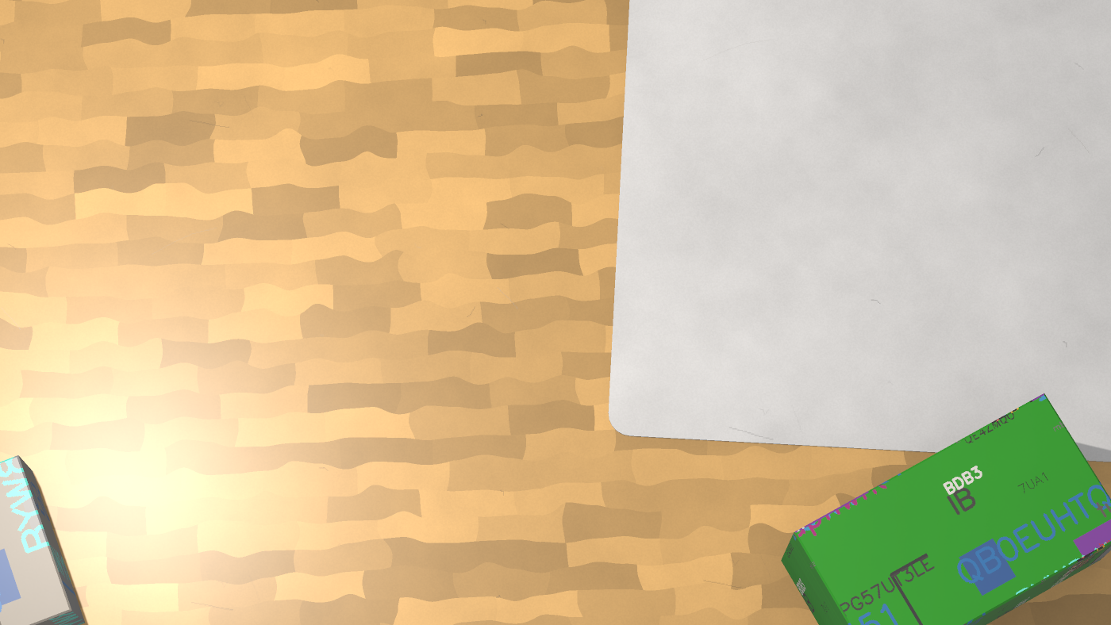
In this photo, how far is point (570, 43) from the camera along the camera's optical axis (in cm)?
123.5

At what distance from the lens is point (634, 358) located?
1.192 m

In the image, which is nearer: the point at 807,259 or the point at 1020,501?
the point at 1020,501

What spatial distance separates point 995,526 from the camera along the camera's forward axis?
3.616ft

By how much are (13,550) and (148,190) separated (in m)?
0.186

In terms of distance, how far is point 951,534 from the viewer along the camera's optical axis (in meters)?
1.101

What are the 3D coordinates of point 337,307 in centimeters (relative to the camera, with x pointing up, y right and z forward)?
(0.2, -10.0, 119.9)

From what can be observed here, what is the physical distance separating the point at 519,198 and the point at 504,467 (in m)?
0.129

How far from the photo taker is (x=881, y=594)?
43.08 inches

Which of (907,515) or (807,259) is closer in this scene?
(907,515)

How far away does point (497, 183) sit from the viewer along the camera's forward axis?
3.989ft

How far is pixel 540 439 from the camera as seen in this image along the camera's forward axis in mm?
1182

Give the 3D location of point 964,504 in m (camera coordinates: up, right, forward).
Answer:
(-0.082, 0.174, 1.105)

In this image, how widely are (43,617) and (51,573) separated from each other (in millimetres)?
19

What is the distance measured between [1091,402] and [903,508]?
13.3 cm

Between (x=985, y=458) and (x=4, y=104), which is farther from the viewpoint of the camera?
(x=4, y=104)

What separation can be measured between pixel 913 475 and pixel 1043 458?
56 millimetres

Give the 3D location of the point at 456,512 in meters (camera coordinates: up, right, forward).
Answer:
(-0.090, -0.045, 1.173)

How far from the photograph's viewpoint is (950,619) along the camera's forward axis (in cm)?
109.1

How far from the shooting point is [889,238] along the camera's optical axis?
3.962ft

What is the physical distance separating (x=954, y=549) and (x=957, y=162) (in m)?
0.209
